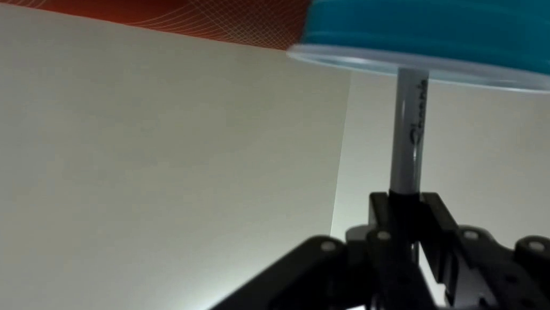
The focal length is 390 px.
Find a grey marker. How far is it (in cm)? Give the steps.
Pixel: (408, 133)
Endpoints: (394, 130), (423, 132)
Span in pixels = sqrt((423 - 394)^2 + (132 - 130)^2) = 29 px
Physical span: about 1.1 cm
Distance = focal length * physical span / span in pixels = 390 * 1.1 / 29 = 14.8 cm
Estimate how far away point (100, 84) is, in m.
1.06
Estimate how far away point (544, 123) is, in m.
1.09
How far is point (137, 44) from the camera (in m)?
1.09
